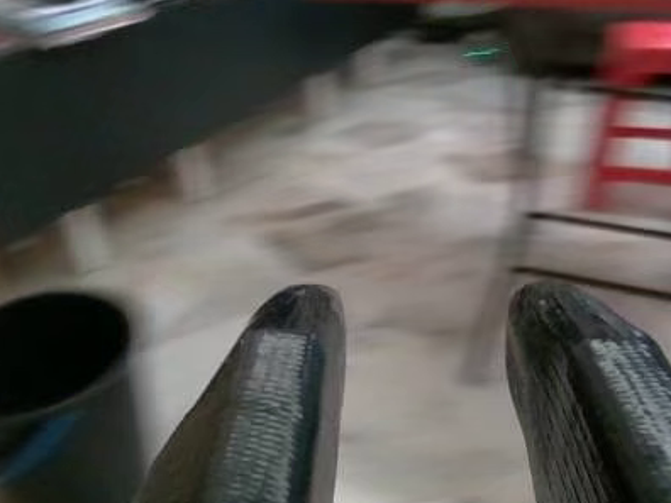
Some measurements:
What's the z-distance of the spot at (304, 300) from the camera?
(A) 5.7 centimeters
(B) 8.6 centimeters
B
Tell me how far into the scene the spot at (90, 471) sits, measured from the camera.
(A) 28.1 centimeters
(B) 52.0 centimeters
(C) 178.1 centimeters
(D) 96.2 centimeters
D
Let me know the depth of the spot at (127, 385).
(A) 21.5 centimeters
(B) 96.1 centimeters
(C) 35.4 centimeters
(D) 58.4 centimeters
B
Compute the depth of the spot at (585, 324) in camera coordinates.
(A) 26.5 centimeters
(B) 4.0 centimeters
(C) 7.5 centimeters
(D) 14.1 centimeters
C
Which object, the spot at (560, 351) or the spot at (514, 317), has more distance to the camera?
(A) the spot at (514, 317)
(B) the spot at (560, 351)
A
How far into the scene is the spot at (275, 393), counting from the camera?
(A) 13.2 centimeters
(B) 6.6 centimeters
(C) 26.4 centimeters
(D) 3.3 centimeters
B
